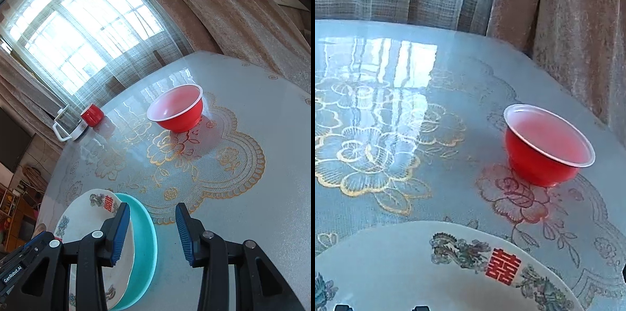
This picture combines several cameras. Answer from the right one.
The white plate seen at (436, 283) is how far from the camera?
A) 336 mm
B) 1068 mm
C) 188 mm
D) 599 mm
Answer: C
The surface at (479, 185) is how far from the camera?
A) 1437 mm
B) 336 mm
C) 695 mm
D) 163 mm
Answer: B
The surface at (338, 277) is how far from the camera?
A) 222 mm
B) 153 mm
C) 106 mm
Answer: B
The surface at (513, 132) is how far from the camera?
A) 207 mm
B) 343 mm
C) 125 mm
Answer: B
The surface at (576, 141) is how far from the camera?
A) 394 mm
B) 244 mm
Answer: A
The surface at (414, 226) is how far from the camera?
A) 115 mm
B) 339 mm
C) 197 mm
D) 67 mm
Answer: C
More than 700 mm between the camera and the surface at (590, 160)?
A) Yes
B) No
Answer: B
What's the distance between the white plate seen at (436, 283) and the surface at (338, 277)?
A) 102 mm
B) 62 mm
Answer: B
